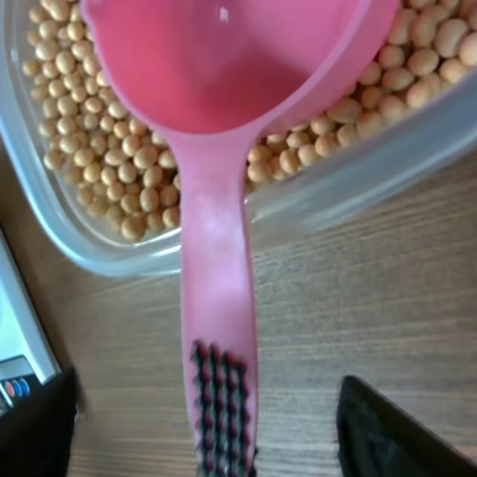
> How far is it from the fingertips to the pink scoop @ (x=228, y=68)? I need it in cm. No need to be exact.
9 centimetres.
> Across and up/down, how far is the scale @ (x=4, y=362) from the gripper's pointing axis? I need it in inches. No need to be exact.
Left by 6 inches, down by 6 inches.
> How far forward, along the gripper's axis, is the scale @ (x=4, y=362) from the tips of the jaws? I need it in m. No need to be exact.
0.18 metres.
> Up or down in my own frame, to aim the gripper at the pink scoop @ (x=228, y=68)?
Up.
